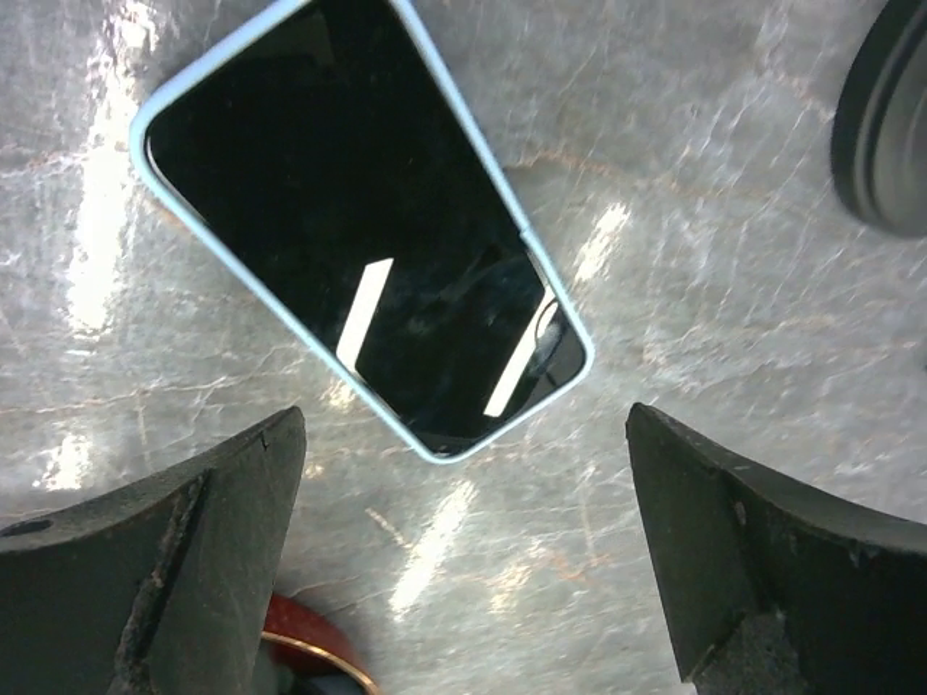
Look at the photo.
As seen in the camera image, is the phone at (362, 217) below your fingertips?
No.
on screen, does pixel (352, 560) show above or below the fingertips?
Pixel (352, 560) appears below the fingertips in the picture.
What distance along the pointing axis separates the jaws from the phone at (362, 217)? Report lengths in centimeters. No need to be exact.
Around 4 cm to go.
